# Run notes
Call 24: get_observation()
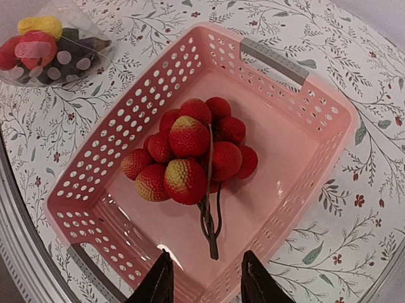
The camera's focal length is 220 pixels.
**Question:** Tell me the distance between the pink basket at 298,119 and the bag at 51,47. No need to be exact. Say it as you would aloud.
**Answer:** Thirty-eight centimetres.

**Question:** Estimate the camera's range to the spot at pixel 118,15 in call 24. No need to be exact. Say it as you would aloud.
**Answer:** Thirty-eight centimetres.

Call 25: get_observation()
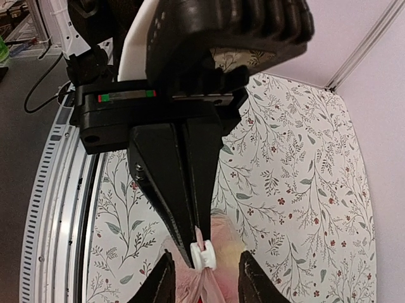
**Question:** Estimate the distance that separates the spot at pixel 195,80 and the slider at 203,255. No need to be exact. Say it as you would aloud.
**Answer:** Eight centimetres.

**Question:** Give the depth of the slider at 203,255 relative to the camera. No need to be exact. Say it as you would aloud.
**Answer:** Ten centimetres.

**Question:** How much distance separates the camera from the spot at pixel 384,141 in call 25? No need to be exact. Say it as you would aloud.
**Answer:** Forty-seven centimetres.

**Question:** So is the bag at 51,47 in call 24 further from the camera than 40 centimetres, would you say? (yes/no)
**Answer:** No.

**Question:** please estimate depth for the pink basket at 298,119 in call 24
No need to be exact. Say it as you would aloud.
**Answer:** Twenty-five centimetres.

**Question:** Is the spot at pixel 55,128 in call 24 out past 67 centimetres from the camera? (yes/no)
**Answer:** No.

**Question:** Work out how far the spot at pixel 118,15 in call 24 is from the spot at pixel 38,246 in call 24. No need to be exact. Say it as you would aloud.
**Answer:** Forty-nine centimetres.

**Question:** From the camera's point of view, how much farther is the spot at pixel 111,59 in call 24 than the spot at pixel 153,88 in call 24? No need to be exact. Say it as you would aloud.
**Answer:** Ten centimetres.

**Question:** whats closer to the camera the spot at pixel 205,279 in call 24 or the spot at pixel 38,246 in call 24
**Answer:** The spot at pixel 205,279 in call 24.

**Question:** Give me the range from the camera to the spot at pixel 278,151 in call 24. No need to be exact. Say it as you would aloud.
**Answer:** Twenty-five centimetres.

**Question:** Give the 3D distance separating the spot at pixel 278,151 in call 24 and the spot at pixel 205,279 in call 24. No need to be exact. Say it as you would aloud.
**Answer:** Eighteen centimetres.

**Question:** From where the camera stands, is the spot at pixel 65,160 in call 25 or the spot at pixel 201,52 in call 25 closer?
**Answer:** The spot at pixel 201,52 in call 25.

